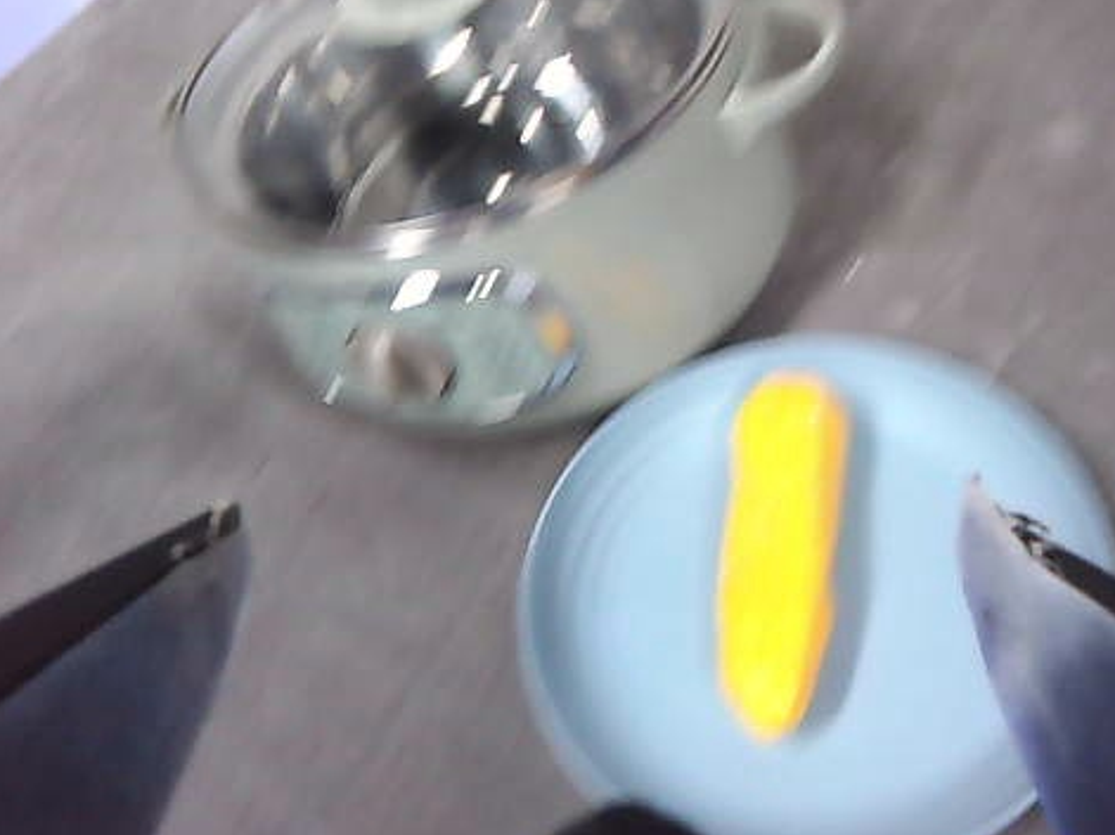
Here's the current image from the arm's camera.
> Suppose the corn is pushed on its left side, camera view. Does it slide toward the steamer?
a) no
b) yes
a) no
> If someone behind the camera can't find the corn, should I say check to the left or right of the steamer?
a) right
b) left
a) right
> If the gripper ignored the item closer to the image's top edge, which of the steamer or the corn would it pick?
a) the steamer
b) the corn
b) the corn
